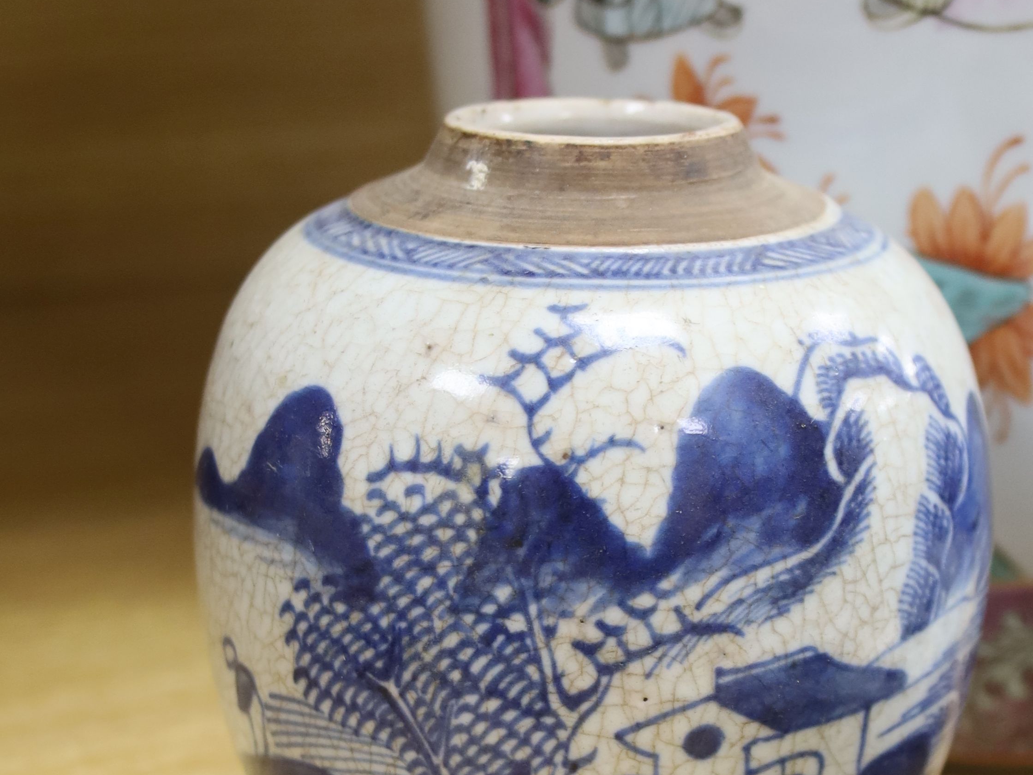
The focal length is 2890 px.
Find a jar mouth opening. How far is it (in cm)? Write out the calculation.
Location: (592, 121)
Edges: (445, 117), (739, 125)
Size in pixels = √((739 - 445)² + (125 - 117)²) = 294 px
True size ≈ 5.2 cm
Distance from the camera = focal length × true size / size in pixels = 2890 × 5.2 / 294 = 51.1 cm
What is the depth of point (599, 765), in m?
0.456
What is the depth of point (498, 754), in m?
0.457
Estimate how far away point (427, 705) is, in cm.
45.7
